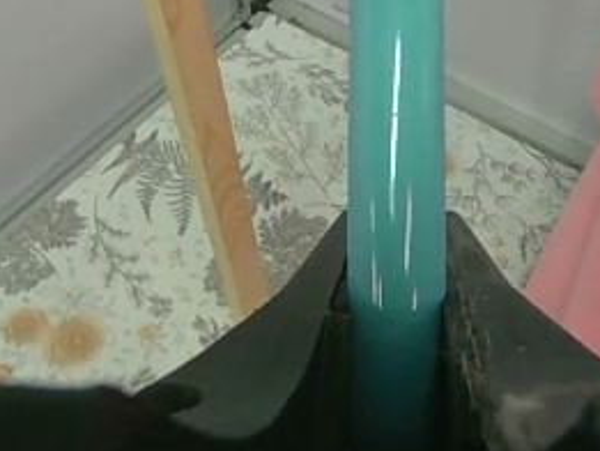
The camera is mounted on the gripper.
How do the point at [196, 364] and the point at [113, 373] compare, which is closer to the camera?
the point at [196, 364]
How do the point at [35, 332] and the point at [555, 327] compare, which is closer to the camera?
the point at [555, 327]
How do the point at [447, 440] and the point at [212, 272] compare, which is closer to the camera?
the point at [447, 440]
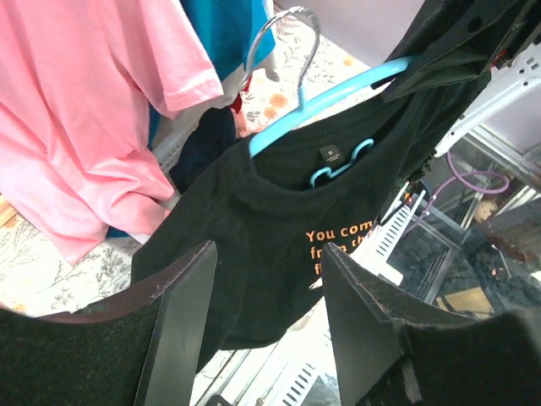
How do the point at [477, 244] and the point at [370, 178] compare, which is closer to the camera?
the point at [370, 178]
How do the point at [316, 346] and the point at [24, 42] compare, which is closer to the camera?
the point at [24, 42]
How do the point at [169, 97] and the point at [279, 312] compare, which is closer to the camera?
the point at [169, 97]
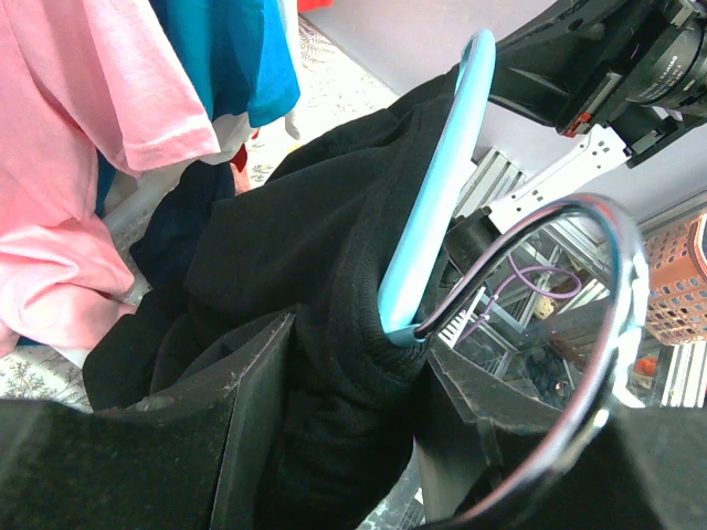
How do the point at [672, 388] and the point at [277, 262] compare, which is closer to the camera?
the point at [277, 262]
How do the point at [441, 377] and the point at [411, 374] compare, which is closer to the camera?
the point at [441, 377]
How do the point at [431, 168] and the point at [562, 56] compare, which is closer to the camera?
the point at [431, 168]
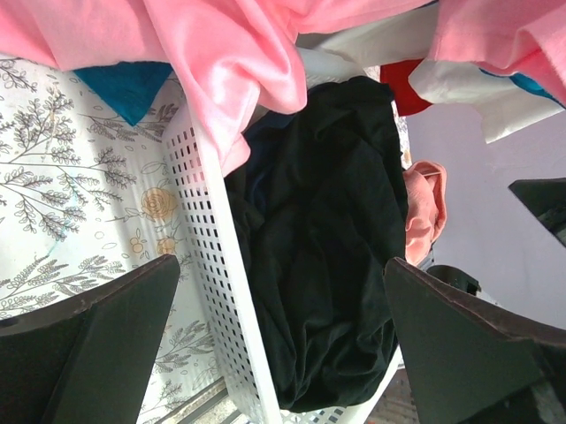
How do the point at [508, 314] and the point at [89, 41] compare, which is closer to the camera?
the point at [508, 314]
How do the point at [354, 24] and the point at [76, 379] compare, which is closer to the camera?
the point at [76, 379]
How do the point at [64, 158] and the point at [95, 376] compare, which is closer to the camera?
the point at [95, 376]
